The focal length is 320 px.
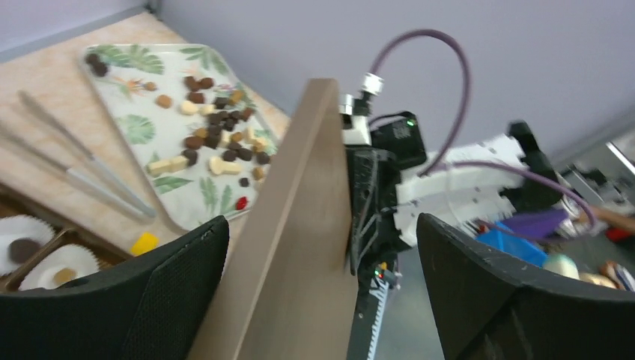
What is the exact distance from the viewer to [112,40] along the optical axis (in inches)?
27.44

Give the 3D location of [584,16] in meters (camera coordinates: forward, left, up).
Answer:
(0.584, -0.477, 0.297)

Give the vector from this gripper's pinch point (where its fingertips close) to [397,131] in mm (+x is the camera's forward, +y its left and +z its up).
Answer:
(251, -93, 79)

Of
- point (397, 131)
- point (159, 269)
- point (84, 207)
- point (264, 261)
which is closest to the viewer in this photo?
point (159, 269)

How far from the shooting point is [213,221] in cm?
13.2

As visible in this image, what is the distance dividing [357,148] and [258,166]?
1.353ft

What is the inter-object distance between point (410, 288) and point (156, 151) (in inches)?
24.36

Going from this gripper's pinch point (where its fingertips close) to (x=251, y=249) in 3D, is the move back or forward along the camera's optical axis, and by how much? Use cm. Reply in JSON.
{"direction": "back", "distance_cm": 4.0}

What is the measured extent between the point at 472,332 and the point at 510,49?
72.4 cm

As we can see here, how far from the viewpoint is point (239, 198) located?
643mm

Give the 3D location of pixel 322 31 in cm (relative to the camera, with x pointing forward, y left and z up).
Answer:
(74.4, 0.1, 34.1)

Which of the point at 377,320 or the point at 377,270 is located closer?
the point at 377,320

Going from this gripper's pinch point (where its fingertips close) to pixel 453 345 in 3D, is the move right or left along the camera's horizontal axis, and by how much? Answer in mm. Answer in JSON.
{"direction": "right", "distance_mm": 43}

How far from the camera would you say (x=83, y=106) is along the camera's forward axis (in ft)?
1.910

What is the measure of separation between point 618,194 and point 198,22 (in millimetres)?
1207

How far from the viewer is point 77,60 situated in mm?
623

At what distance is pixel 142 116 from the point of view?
0.626m

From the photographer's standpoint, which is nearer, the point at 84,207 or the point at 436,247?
the point at 436,247

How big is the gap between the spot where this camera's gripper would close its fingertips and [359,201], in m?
0.188

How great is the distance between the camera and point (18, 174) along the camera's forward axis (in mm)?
474

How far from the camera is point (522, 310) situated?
0.070 m

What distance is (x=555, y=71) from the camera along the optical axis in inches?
25.70

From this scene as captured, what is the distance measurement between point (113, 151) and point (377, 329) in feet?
1.953

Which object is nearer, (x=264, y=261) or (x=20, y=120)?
(x=264, y=261)

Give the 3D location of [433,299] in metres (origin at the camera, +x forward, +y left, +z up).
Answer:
(0.125, -0.043, -0.046)

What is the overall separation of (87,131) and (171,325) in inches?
23.98

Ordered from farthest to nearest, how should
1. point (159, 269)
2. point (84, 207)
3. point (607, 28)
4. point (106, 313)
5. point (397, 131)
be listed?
point (607, 28), point (84, 207), point (397, 131), point (159, 269), point (106, 313)
